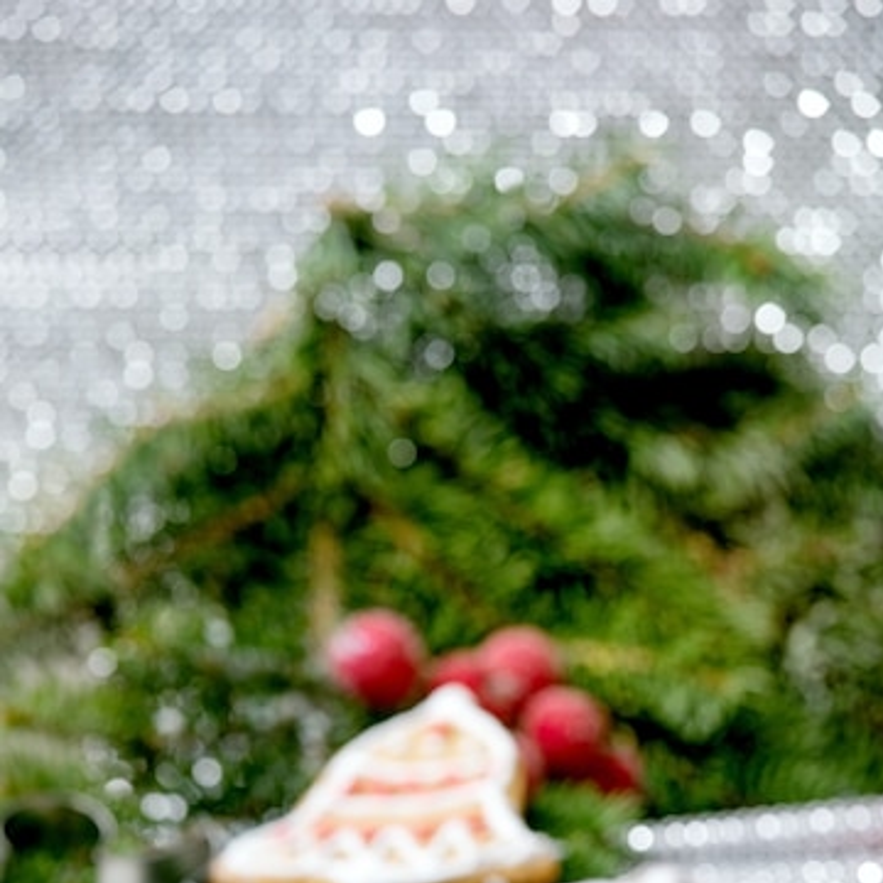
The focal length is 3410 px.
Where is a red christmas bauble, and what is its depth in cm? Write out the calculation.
Location: (376, 658)
Edges: (344, 621), (410, 700)
Size in pixels = sqrt((410 - 344)^2 + (700 - 621)^2) = 103 px
Actual size: about 2.7 cm
Distance = focal length * actual size / size in pixels = 3410 * 2.7 / 103 = 89.4 cm
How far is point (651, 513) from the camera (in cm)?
101.3
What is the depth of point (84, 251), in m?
1.045
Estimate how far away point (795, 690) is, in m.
0.978
